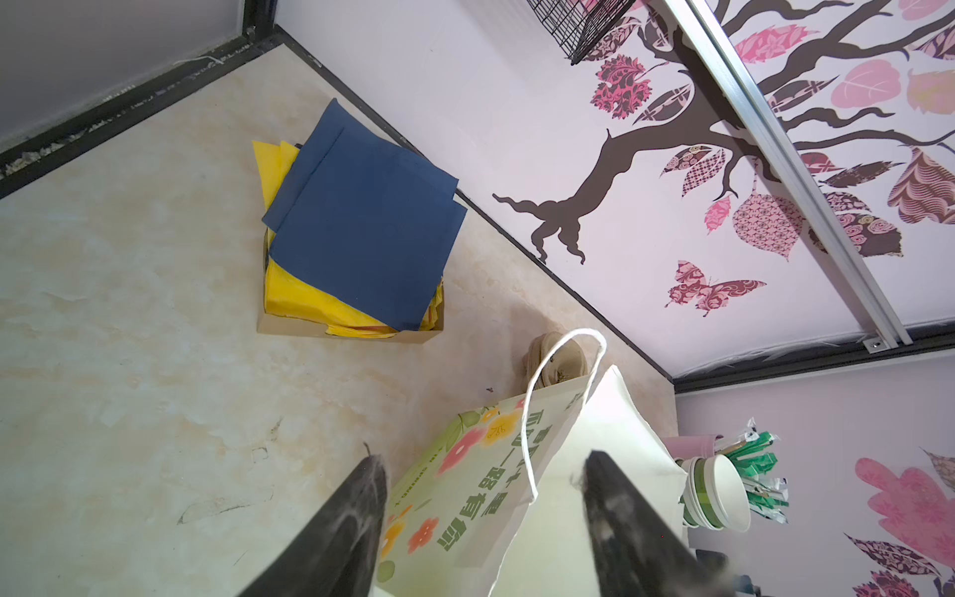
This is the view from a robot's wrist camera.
The horizontal offset in the image from the tool tip to the bag @ [505, 458] is 2.2 centimeters to the right.
From the viewpoint of this photo, the bag @ [505, 458] is 28.1 centimeters away.
